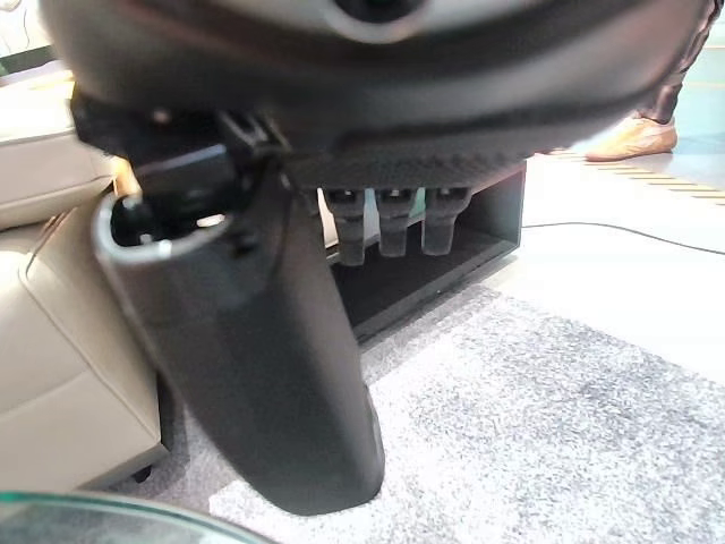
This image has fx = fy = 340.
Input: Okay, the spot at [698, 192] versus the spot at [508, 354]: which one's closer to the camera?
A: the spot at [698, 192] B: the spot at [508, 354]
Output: B
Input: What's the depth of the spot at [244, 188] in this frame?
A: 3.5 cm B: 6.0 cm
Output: B
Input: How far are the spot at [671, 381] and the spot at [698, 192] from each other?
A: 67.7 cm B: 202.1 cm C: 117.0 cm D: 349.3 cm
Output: A
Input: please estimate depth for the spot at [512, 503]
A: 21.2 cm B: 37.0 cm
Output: B
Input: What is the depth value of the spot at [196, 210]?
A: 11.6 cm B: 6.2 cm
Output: B
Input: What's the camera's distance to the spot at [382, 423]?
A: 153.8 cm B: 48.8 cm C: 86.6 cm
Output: B
